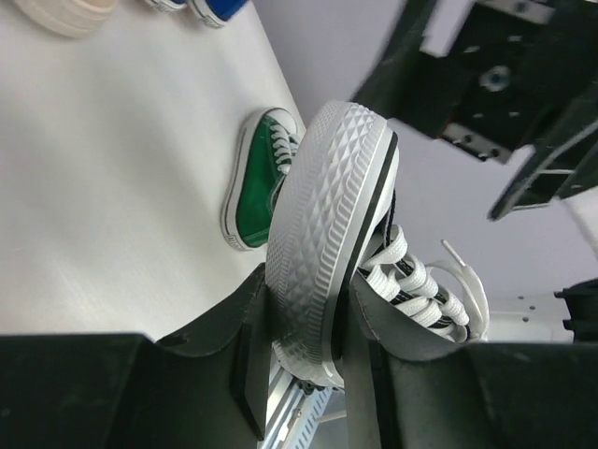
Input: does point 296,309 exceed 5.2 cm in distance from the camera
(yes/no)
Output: Yes.
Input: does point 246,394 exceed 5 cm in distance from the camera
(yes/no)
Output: Yes.
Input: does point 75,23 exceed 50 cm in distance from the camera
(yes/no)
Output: No.
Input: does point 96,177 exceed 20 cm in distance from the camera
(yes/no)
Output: Yes.
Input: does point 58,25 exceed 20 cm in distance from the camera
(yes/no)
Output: Yes.
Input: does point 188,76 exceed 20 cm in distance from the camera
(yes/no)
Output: Yes.
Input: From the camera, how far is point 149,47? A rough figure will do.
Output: 42 cm.
